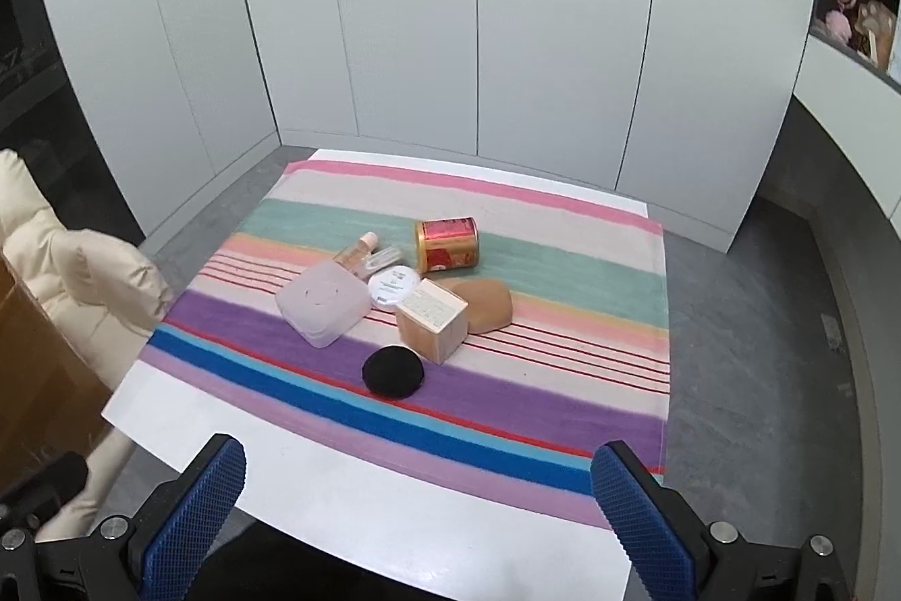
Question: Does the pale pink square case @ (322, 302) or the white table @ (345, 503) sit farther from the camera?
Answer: pale pink square case

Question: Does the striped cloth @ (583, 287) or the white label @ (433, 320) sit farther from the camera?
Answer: striped cloth

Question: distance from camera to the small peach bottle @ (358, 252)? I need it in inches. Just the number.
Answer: 18.0

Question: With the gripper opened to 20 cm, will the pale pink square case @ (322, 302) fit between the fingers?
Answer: Yes

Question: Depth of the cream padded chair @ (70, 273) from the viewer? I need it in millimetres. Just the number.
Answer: 497

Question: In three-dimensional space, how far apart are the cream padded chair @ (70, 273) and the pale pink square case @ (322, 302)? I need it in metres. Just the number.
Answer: 0.473

